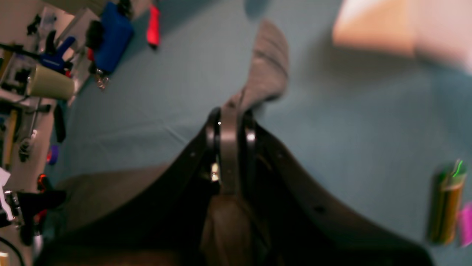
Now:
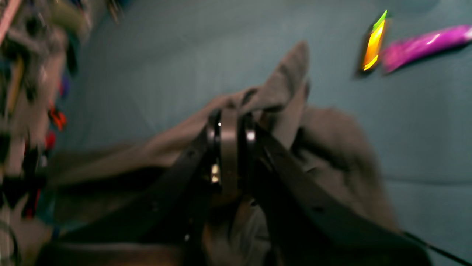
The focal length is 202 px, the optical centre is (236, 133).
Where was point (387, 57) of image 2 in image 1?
out of view
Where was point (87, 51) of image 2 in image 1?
[77, 116]
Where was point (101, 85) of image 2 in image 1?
[92, 160]
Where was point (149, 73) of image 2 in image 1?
[141, 159]
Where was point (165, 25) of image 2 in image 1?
[156, 103]
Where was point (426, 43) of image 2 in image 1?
out of view
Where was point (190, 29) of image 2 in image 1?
[185, 115]
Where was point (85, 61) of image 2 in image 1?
[76, 127]
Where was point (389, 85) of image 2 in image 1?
out of view
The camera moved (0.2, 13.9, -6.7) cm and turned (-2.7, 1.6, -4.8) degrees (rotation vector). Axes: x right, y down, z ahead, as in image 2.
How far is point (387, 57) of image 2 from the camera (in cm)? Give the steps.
Same point in image 1: out of view, so can't triangulate
Depth by eye ≈ 19.9 cm
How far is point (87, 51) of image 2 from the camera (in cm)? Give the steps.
Same point in image 1: (77, 116)
Lens distortion: small
Without the rotation = (77, 116) rotated by (2.7, -1.6, 4.8) degrees = (69, 92)
Shift in y = 92 − 51 = 41 px
Pixels from centre = 92 − 133 = -41 px
Depth = (focal length × move down − pixels from centre × move ahead) ÷ shift = (202 × 13.9 − (-41) × (-6.7)) ÷ 41 = (2807.8 − 274.7) ÷ 41 = 2533.1 ÷ 41 = 61.8 cm
